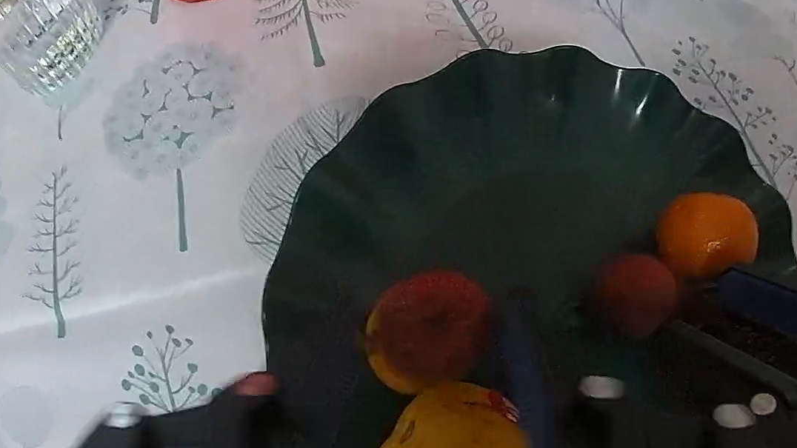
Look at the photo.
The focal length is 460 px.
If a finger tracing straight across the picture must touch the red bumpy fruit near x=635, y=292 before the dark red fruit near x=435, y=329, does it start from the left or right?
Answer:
right
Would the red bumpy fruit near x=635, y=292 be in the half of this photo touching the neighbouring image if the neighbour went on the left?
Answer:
no
